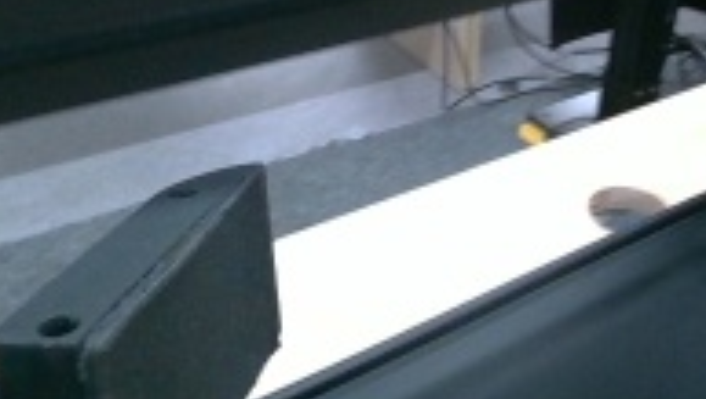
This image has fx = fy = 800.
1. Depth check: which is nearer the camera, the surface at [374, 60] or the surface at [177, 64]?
The surface at [177, 64].
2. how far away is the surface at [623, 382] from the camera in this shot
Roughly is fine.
0.3 m.
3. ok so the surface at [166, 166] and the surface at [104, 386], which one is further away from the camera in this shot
The surface at [166, 166].
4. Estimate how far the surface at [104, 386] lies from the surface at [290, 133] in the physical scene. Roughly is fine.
1.8 m.
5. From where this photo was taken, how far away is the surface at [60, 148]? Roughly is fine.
1.8 m.
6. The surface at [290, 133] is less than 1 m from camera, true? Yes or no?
No.
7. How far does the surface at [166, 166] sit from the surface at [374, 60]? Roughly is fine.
0.7 m.
